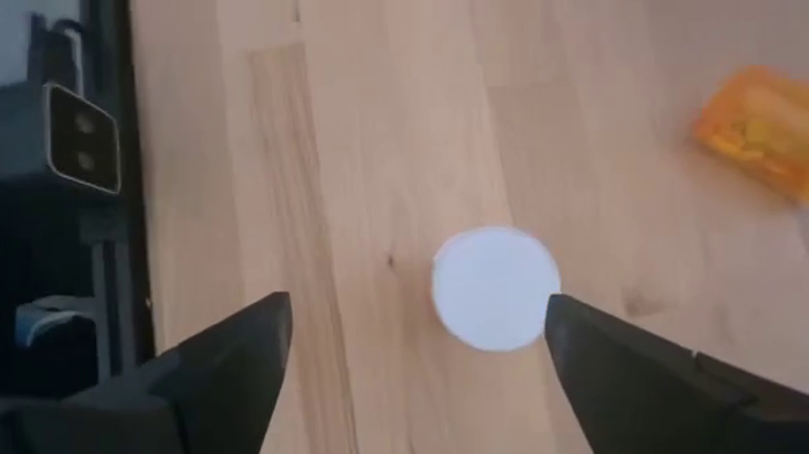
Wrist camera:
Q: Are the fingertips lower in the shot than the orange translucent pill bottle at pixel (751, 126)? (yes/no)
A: Yes.
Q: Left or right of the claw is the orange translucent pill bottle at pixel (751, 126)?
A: Going by the photo, right.
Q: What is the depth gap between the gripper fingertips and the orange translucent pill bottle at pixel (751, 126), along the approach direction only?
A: Estimated 10.7 centimeters.
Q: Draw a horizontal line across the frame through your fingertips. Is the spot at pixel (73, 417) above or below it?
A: In the frame, the spot at pixel (73, 417) is below the fingertips.
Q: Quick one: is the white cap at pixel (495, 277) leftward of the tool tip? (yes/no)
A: no
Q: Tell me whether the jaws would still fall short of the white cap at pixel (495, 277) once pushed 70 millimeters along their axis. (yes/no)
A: no
